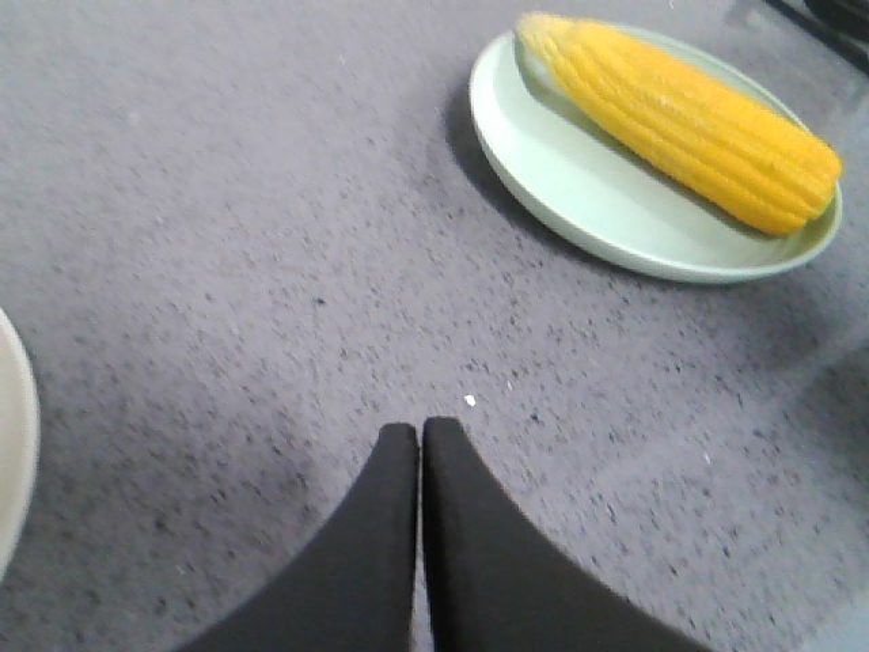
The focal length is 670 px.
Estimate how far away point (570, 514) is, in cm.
23.9
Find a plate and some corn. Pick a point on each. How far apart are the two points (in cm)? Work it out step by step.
Plate: pixel (587, 186), depth ≈ 34.6 cm
Corn: pixel (740, 155), depth ≈ 33.2 cm
Gap in the image plane ≈ 7.2 cm
Depth gap = 34.6 − 33.2 = 1.4 cm
Total distance = √(gap in the image plane² + depth gap²) = √(7.2² + 1.4²) = 7.3 cm
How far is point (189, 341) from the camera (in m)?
0.254
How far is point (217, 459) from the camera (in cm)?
22.7
